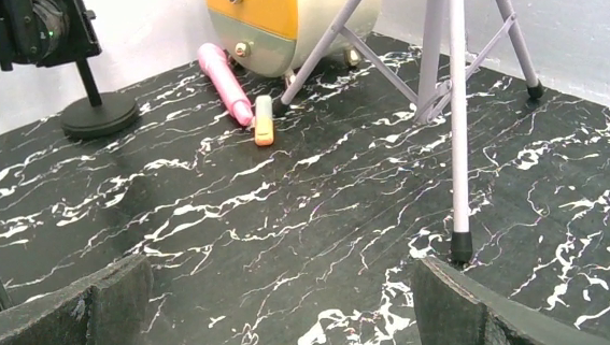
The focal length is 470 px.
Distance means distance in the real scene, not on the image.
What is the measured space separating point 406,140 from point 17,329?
0.544 meters

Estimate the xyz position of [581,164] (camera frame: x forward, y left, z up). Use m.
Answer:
(0.525, -0.311, 0.008)

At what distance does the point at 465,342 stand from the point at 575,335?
0.026 m

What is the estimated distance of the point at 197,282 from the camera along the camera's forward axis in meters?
0.426

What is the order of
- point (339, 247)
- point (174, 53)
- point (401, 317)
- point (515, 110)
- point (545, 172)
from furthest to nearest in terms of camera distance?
point (174, 53), point (515, 110), point (545, 172), point (339, 247), point (401, 317)

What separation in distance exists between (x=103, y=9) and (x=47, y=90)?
0.501 ft

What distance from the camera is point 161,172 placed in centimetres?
57.2

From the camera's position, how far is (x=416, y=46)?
32.40 inches

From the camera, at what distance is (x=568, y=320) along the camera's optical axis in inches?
14.34

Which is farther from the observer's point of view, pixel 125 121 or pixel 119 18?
pixel 119 18

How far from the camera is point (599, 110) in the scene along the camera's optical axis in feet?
2.027

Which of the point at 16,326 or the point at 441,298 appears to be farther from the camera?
the point at 441,298

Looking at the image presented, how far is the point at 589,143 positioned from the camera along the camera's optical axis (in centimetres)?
55.8

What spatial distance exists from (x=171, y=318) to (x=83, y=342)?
313 millimetres

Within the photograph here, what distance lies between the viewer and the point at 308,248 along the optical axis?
45.0cm

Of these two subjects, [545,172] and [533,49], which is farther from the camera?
[533,49]

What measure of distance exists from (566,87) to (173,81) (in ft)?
1.962

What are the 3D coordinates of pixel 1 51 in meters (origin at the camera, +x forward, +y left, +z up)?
(0.420, 0.270, 0.108)

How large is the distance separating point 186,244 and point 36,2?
0.894 feet

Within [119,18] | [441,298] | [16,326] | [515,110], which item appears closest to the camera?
[16,326]

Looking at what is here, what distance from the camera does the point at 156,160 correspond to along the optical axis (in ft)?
1.957

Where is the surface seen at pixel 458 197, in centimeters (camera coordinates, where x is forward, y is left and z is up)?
(41.5, -13.7, -2.3)

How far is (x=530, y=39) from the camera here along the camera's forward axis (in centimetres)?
69.5
